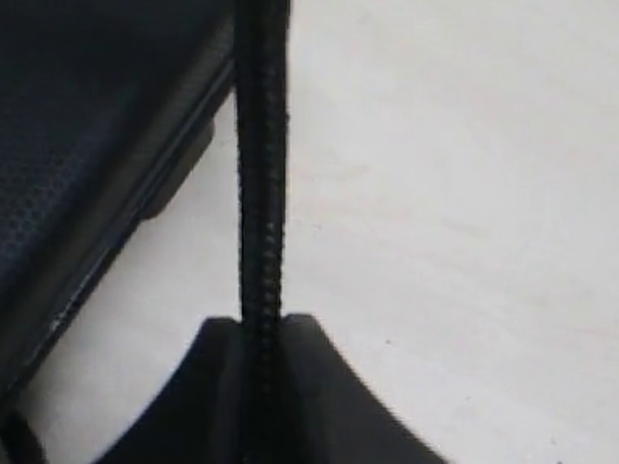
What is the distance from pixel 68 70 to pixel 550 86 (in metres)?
0.151

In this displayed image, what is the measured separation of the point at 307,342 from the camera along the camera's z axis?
10.6cm

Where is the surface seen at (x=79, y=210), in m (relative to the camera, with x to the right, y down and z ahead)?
(-0.038, -0.004, 0.130)

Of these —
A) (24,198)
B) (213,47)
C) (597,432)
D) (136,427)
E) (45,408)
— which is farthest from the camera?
(597,432)

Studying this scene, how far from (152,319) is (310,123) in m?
0.067

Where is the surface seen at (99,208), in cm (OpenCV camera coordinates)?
(-3.6, -0.4, 13.5)

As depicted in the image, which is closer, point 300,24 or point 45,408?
point 45,408

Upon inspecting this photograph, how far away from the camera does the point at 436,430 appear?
197 mm

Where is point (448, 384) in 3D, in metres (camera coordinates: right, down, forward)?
(0.034, 0.037, 0.201)

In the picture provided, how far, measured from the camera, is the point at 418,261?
0.683 feet

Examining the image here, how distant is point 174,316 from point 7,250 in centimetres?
6.9

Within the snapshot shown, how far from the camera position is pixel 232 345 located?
105 mm

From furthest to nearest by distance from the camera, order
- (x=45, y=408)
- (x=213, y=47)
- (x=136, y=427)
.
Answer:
(x=45, y=408)
(x=213, y=47)
(x=136, y=427)

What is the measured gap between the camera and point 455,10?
23.4 cm

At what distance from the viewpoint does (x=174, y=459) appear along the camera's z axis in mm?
77

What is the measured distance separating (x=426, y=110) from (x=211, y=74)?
0.085m

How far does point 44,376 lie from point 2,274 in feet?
0.198

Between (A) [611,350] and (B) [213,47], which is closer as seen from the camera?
(B) [213,47]

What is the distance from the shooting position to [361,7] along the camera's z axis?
22.6cm

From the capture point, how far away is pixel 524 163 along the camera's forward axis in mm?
225

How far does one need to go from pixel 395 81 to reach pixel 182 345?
0.094m

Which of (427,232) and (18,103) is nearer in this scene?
(18,103)

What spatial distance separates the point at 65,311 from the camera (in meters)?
0.143
